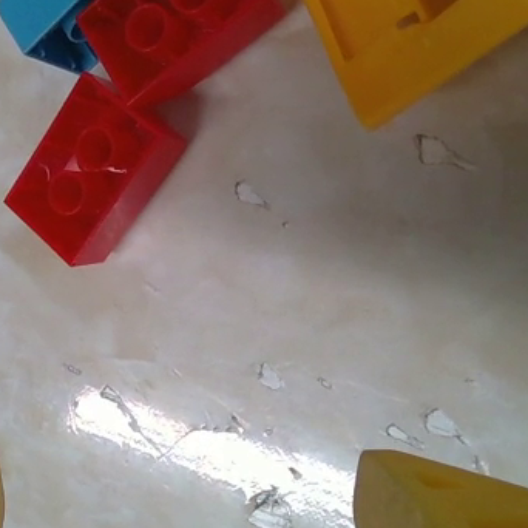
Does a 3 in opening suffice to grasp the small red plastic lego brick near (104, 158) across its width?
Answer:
yes
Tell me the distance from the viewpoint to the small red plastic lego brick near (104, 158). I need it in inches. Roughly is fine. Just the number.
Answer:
7
